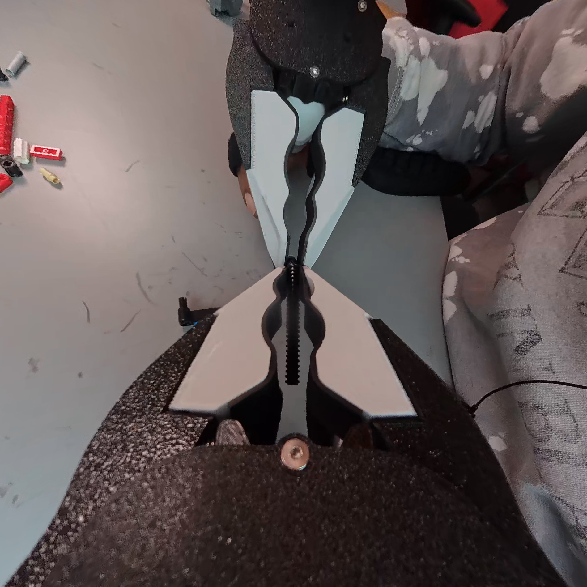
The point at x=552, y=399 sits 148mm from the camera.
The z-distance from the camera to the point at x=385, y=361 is 78mm.
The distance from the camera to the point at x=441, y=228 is 291mm.
